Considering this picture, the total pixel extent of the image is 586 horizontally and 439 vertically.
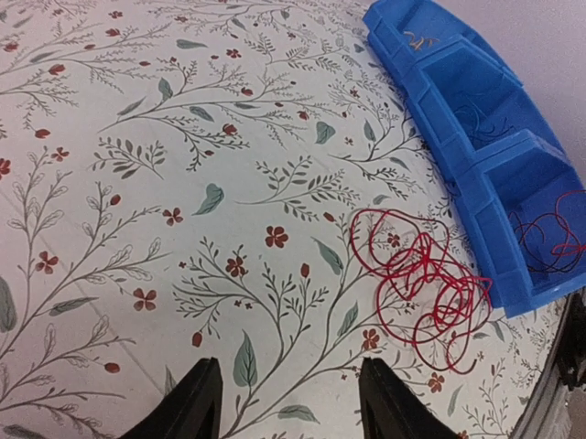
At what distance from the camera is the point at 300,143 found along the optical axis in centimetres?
25.9

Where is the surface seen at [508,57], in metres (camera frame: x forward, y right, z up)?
(0.478, 0.450, 0.326)

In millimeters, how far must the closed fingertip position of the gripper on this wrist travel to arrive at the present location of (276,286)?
97

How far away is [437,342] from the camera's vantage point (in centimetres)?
21.9

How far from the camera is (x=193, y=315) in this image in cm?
16.1

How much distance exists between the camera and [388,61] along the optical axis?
1.260 feet

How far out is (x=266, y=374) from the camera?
0.529ft

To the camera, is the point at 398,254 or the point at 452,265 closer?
the point at 398,254

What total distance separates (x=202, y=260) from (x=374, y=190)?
16.0 centimetres

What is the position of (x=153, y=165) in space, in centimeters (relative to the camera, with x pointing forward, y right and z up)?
(19.3, -9.1, 3.3)

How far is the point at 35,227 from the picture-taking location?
14.2cm

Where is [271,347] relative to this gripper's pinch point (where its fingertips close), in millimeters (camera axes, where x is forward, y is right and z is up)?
(76, -11, -25)

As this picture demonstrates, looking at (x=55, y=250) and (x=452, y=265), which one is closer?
(x=55, y=250)

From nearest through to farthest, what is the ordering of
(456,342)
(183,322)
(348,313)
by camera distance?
(183,322), (348,313), (456,342)

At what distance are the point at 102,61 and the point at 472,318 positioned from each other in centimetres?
40.7

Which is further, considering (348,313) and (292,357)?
(348,313)

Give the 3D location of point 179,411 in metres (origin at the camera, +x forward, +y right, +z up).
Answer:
(0.061, -0.026, -0.047)

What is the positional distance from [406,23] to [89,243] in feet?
1.71

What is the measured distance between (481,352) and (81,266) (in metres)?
0.32

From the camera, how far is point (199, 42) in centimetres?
27.4

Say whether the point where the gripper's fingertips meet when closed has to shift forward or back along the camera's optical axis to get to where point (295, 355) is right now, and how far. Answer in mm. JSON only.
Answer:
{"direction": "forward", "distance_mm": 79}

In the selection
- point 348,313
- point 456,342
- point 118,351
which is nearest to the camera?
point 118,351

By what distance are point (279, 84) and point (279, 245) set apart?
16.9cm

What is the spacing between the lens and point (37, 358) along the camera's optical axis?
11.3cm

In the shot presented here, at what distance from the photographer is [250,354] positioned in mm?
163

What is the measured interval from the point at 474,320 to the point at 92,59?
0.42 metres

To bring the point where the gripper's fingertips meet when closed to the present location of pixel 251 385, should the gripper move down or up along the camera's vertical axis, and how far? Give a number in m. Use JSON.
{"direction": "down", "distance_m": 0.043}
